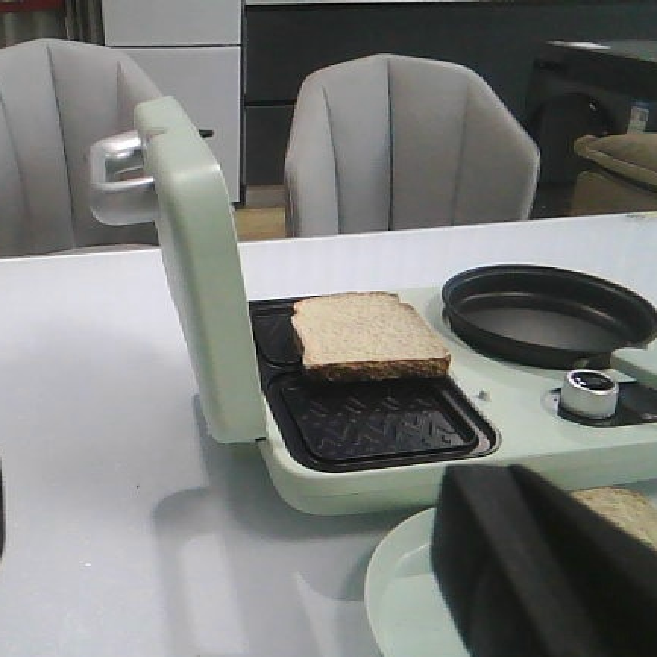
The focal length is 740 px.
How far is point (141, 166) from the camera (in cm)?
50.6
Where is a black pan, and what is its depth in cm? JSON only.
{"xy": [546, 317], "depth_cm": 64.0}
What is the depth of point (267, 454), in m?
0.467
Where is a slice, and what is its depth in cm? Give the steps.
Location: (357, 337)
Opposite edges: (297, 339), (435, 332)
Span in the image = sqrt((435 - 297)^2 + (339 - 332)^2) = 138 px
True span ≈ 10.6 cm
Depth = focal length * true span / span in the image = 740 * 10.6 / 138 = 56.8 cm
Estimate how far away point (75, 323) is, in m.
0.757
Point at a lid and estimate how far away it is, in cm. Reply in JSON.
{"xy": [196, 223], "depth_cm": 35.7}
